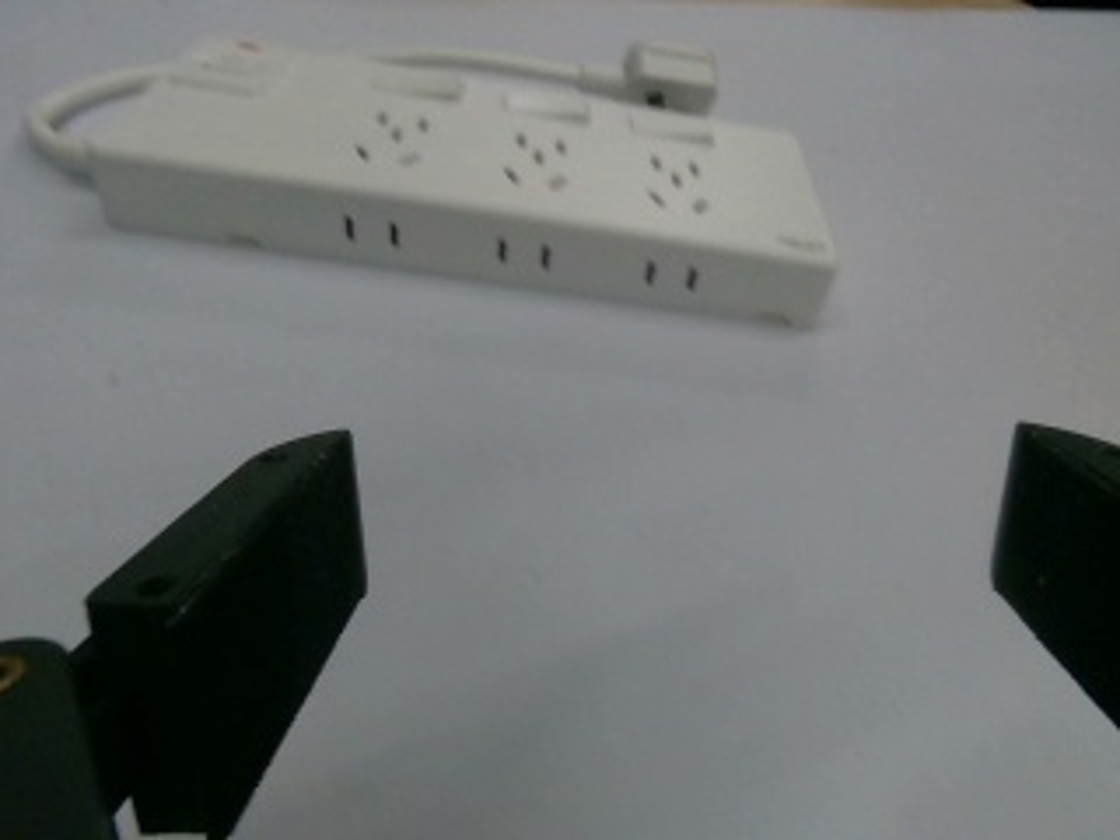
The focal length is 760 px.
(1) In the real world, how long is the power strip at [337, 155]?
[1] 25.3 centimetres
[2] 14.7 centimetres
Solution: 1
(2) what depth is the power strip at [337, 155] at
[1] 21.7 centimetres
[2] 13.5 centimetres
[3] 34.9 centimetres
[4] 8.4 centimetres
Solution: 1
